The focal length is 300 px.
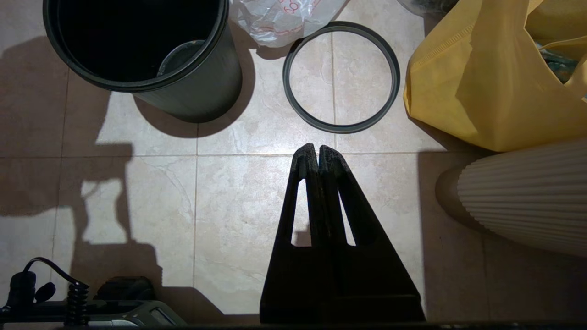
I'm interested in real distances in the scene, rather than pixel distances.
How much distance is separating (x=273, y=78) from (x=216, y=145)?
197 mm

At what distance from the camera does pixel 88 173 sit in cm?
64.9

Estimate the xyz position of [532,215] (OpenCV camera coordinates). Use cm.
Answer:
(30.6, 6.5, 37.5)

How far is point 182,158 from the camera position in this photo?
65.0 centimetres

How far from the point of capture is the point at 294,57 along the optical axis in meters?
0.667

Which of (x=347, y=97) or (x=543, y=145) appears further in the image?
(x=347, y=97)

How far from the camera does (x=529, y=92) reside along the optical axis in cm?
35.9

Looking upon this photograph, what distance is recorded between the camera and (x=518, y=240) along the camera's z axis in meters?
0.456

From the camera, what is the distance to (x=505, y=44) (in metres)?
0.408

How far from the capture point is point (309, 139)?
25.49 inches

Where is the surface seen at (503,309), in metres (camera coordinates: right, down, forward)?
(0.432, 0.298, 0.600)

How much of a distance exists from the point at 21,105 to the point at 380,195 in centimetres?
83.1

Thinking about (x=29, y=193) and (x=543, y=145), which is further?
(x=29, y=193)

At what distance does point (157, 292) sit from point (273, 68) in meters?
0.544

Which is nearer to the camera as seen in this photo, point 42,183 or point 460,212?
point 460,212

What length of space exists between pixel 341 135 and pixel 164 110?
1.176 feet

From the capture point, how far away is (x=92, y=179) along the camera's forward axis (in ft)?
2.123

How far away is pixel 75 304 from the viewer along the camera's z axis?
0.358 meters

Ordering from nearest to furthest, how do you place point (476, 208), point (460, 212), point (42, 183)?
point (476, 208) < point (460, 212) < point (42, 183)

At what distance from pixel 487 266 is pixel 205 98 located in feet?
2.151

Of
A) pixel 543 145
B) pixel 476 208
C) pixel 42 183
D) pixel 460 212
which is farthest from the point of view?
pixel 42 183

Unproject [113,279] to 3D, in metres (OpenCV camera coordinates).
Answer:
(-0.340, 0.216, 0.552)

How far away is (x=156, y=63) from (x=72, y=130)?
24.5 centimetres
